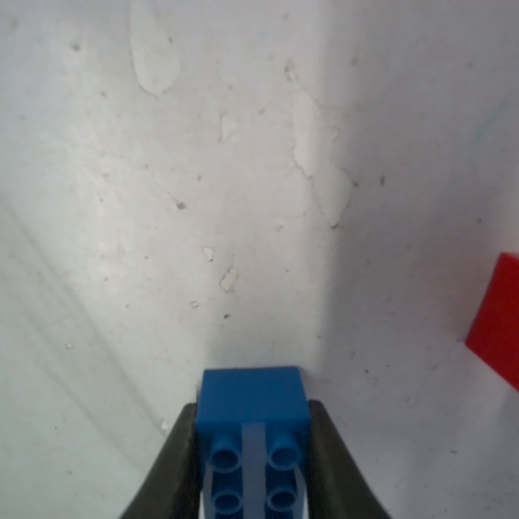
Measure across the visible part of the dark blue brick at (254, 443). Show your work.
Real size ≈ 3.0 cm
Endpoints: (200, 443), (307, 443)
Size in pixels = 307 - 200 = 107 px
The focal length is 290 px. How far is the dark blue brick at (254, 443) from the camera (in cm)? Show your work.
Distance from the camera = focal length × real size / size in pixels = 290 × 3.0 / 107 = 8.1 cm
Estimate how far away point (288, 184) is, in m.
0.079
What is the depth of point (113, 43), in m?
0.067
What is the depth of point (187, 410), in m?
0.089
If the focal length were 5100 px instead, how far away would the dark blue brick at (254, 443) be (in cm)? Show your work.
Distance from the camera = focal length × real size / size in pixels = 5100 × 3.0 / 107 = 143.0 cm
